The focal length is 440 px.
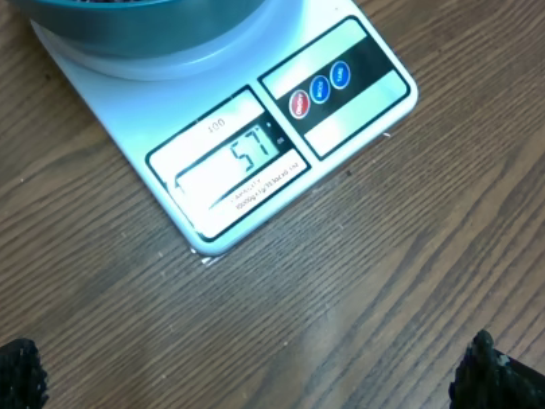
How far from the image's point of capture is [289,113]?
0.233 metres

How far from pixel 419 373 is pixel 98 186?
0.196 meters

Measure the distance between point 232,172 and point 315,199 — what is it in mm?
50

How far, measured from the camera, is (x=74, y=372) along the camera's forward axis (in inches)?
8.41

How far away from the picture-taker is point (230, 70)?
23.2cm

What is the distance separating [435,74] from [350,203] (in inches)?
3.82

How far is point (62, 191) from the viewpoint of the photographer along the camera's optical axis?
9.20 inches

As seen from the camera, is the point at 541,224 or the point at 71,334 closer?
the point at 71,334

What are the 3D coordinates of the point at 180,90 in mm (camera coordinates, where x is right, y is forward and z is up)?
(-48, 227, 59)

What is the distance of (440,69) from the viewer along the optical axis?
266 millimetres

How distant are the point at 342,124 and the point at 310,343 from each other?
117 millimetres

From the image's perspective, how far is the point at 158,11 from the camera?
0.154m

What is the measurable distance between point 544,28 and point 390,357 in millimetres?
223

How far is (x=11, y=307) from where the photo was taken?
21.8 centimetres

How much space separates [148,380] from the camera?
8.47 inches

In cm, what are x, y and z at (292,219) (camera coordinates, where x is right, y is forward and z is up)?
(1.1, 23.9, -0.8)

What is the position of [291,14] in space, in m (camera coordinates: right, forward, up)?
(0.010, 0.241, 0.104)

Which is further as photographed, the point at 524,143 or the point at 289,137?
the point at 524,143

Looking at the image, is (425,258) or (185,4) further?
(425,258)

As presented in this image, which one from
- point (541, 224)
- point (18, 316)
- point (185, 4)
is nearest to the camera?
point (185, 4)

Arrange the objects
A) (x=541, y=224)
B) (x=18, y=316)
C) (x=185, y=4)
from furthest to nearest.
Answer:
1. (x=541, y=224)
2. (x=18, y=316)
3. (x=185, y=4)

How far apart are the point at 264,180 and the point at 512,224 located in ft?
0.463

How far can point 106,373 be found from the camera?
214 millimetres
